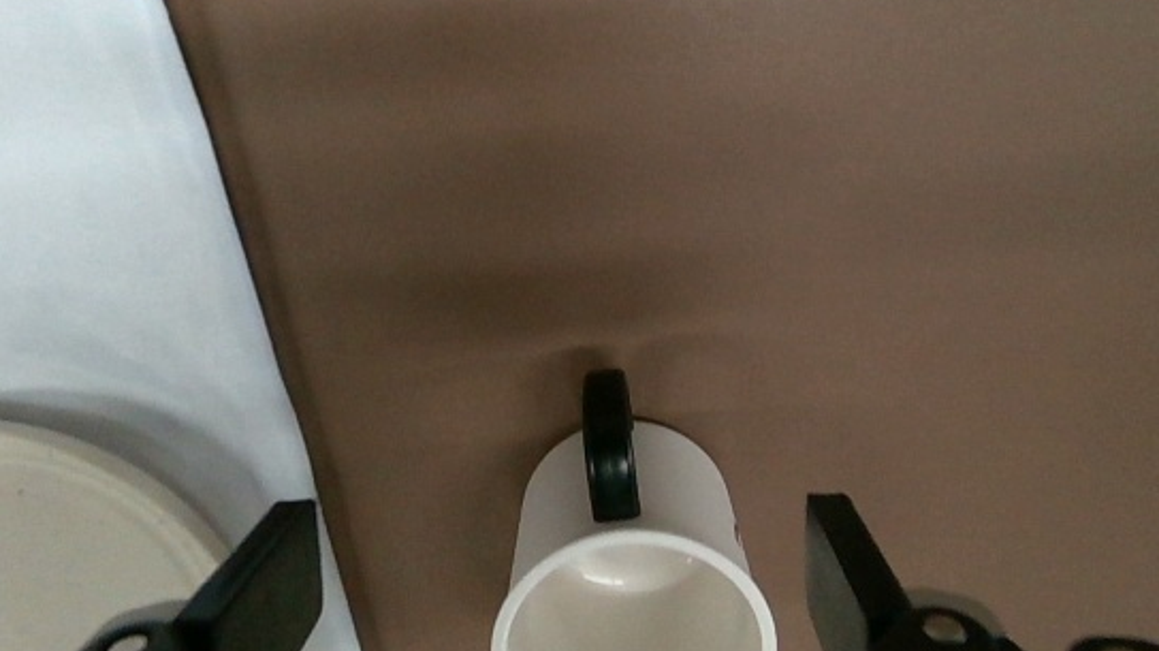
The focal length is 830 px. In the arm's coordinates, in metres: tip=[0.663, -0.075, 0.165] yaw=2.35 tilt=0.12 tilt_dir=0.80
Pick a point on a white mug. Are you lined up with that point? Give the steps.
White mug: pixel (634, 617)
Where the gripper would land: (584, 261)
Offset right in the picture ≈ 0.019 m
Offset up in the picture ≈ -0.155 m
Picture right, in the arm's axes = (cos(yaw), sin(yaw)) = (cos(2.35), sin(2.35)) = (-0.703, 0.711)
Picture up, in the arm's axes = (-sin(yaw), cos(yaw)) = (-0.711, -0.703)
Move = offset right · picture right + offset up · picture up = 0.019 · (-0.703, 0.711) + (-0.155) · (-0.711, -0.703) = (0.097, 0.122) m
Target = tip + move = (0.663, -0.075) + (0.097, 0.122) = (0.760, 0.047) m
Distance to move = √(0.097² + 0.122²) = 0.156 m
Lined up (within 0.02 m)? 0.156 ≥ 0.02, so no
